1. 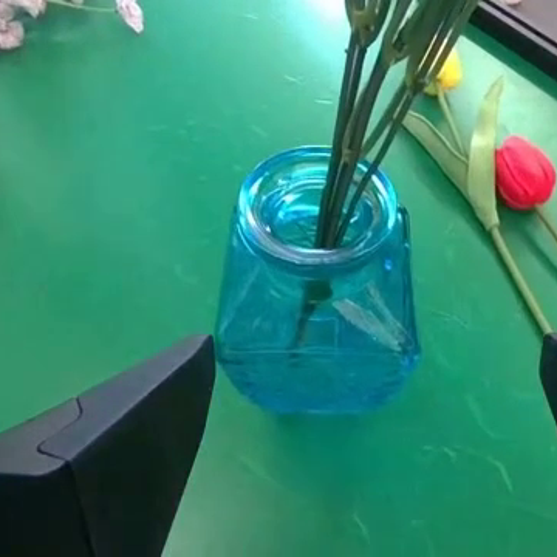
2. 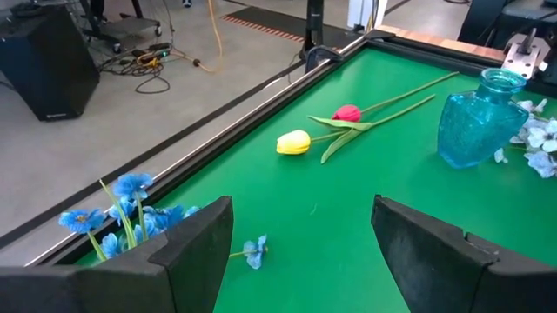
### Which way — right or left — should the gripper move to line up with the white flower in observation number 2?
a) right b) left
a) right

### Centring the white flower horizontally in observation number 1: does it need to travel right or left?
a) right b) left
a) right

